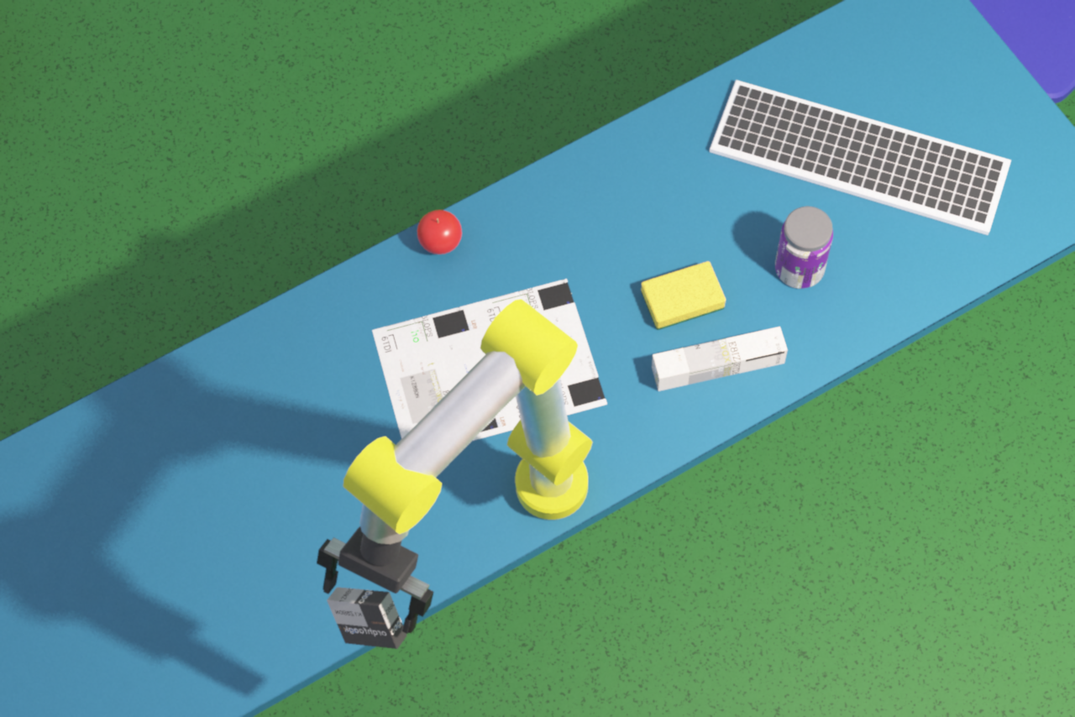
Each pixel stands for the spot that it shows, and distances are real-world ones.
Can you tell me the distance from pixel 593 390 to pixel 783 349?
0.279 m

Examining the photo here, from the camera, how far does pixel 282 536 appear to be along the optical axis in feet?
8.751

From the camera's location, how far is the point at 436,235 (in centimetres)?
279.4

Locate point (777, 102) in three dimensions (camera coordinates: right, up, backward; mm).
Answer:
(368, 392, -2918)

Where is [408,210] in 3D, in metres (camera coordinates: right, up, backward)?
(-0.248, 0.285, -3.663)

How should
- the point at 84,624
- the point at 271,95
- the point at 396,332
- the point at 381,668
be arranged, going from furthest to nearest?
1. the point at 271,95
2. the point at 381,668
3. the point at 396,332
4. the point at 84,624

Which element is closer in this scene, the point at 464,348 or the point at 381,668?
the point at 464,348

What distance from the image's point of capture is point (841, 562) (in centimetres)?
334.9

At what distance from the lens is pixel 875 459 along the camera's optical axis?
342.7cm

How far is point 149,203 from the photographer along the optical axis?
3.684m

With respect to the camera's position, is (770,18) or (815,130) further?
(770,18)

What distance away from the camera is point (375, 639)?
236.2 centimetres

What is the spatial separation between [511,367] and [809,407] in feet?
4.585

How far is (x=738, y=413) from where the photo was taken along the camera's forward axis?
2.726 m

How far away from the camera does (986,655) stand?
3.274 m

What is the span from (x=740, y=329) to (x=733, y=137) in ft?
1.041

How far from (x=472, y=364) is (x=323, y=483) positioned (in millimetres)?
276

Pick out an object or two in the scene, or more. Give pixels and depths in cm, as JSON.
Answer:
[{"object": "keyboard", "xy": [861, 157], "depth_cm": 287.4}, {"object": "sponge", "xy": [683, 295], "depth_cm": 277.2}]
